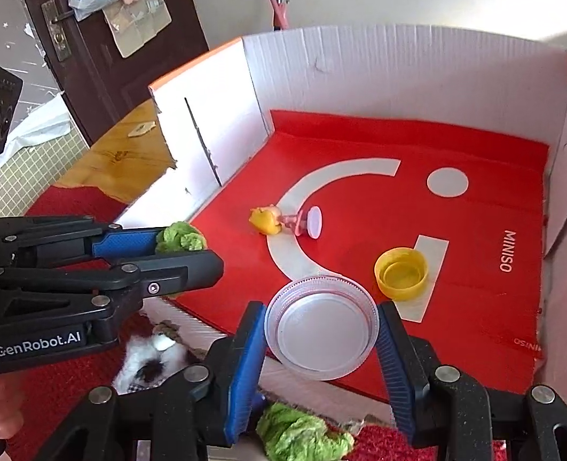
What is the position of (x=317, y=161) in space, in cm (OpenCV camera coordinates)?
(2.9, -6.0, 28.1)

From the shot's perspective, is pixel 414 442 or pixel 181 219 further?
pixel 181 219

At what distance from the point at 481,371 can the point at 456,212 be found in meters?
0.115

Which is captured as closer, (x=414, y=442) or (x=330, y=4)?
(x=414, y=442)

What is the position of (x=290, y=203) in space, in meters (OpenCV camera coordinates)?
(0.005, -0.020, 0.252)

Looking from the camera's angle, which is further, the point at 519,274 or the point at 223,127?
the point at 223,127

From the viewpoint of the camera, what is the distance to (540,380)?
4.14 inches

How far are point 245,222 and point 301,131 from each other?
4.55 inches

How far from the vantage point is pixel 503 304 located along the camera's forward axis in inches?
5.78

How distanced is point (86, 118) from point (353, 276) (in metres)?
1.368

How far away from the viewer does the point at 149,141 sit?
0.438 meters

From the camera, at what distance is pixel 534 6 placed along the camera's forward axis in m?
0.666

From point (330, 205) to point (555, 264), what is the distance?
0.161 metres

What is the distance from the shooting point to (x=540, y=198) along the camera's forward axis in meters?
0.183

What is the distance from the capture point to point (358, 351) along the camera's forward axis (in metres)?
0.106

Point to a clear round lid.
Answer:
(321, 332)

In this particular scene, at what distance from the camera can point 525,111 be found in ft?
0.579

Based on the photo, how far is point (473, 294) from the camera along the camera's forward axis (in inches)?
6.22
